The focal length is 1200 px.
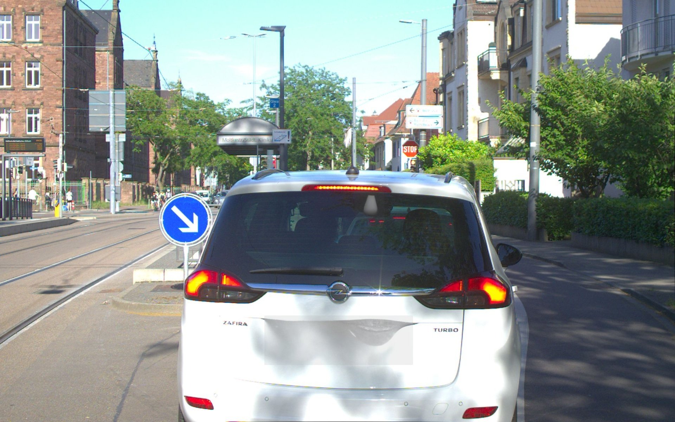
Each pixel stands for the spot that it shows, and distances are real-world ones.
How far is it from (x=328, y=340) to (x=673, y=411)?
161 inches

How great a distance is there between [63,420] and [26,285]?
11.6 meters

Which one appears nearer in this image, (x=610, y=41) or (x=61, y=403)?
(x=61, y=403)

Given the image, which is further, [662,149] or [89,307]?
[662,149]

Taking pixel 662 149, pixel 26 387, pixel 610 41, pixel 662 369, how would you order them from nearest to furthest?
pixel 26 387 → pixel 662 369 → pixel 662 149 → pixel 610 41

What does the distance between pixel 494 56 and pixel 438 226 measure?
6119cm

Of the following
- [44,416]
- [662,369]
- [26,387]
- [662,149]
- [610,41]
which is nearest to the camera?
[44,416]

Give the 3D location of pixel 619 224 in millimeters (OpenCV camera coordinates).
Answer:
(6511, 414, 27618)

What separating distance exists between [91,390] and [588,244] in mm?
22879

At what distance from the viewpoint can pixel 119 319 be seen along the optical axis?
14.3 meters

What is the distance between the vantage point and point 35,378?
31.9 feet

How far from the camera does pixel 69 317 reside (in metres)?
14.4

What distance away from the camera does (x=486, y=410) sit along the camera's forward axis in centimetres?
579

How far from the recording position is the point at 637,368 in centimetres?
1092

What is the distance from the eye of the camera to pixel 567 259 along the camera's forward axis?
26.5m

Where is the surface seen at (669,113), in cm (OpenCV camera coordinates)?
(774, -214, 2788)

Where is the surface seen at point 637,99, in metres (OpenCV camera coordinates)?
(7.58, -2.68, 30.20)

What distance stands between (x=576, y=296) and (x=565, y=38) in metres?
35.7

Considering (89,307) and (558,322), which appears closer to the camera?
(558,322)

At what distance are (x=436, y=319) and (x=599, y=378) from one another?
491cm

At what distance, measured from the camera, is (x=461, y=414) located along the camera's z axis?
5.76m

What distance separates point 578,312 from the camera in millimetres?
15646

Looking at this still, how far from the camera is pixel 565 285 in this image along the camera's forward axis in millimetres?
20061
